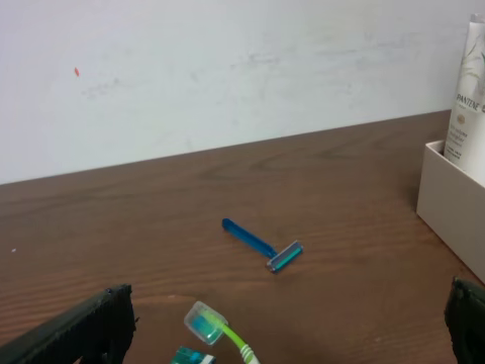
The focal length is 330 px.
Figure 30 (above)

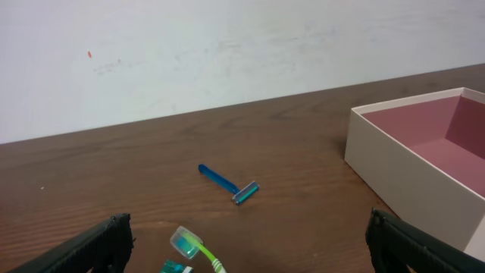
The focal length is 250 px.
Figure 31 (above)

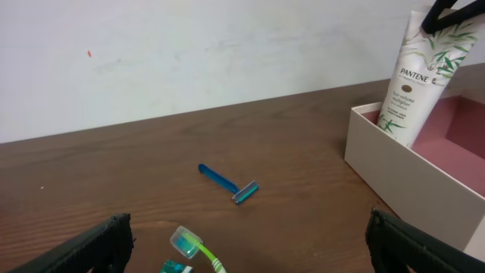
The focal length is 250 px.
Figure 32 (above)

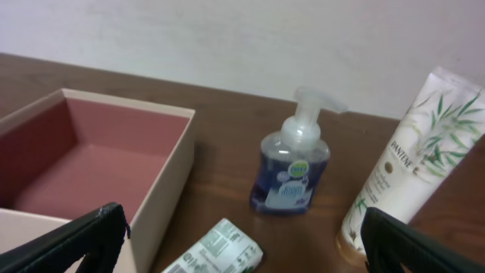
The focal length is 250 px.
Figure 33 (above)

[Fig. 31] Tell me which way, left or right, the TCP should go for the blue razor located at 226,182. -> Pretty sure it's left.
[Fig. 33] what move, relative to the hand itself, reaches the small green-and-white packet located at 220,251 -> Estimate: 2.0 centimetres to the left, 12.8 centimetres down and 9.6 centimetres forward.
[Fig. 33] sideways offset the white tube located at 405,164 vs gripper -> About 13.7 centimetres to the right.
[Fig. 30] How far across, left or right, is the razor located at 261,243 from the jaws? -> That's 2.3 centimetres to the left.
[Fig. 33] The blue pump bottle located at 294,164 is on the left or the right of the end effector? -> Easy: right.
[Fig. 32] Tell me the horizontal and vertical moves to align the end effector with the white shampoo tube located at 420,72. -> Go 19.0 centimetres to the right and 1.9 centimetres up.
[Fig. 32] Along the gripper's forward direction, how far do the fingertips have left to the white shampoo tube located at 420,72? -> It's 19.6 centimetres.
